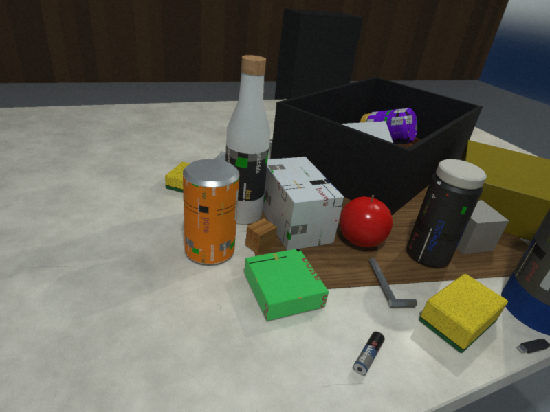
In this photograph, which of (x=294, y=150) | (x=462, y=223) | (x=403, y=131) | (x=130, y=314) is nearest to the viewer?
(x=130, y=314)

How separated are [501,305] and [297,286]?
23.3 cm

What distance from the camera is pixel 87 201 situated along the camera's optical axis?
1.923ft

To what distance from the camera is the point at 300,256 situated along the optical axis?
485 millimetres

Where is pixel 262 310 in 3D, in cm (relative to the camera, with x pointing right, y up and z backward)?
(-1.4, -11.8, -43.4)

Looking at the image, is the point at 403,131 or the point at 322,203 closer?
the point at 322,203

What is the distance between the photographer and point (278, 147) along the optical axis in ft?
2.42

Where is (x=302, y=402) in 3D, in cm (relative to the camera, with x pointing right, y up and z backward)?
(2.5, -17.9, -35.3)

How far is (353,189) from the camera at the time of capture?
659 millimetres

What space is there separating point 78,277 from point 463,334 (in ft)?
1.43

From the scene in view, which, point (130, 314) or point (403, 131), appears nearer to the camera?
point (130, 314)

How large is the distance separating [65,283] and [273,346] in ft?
0.81

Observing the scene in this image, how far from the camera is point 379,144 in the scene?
598 millimetres

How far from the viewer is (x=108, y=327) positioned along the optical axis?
0.40 m

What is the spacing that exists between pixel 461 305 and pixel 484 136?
0.76 m

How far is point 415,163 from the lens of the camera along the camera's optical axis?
24.38 inches

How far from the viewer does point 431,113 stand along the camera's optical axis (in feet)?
2.93

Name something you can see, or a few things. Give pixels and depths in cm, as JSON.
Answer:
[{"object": "can", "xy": [210, 210], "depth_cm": 44.6}, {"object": "box", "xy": [284, 283], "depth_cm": 44.1}, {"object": "plug", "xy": [533, 345], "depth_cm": 43.1}, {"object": "jar", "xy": [445, 211], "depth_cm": 48.6}]
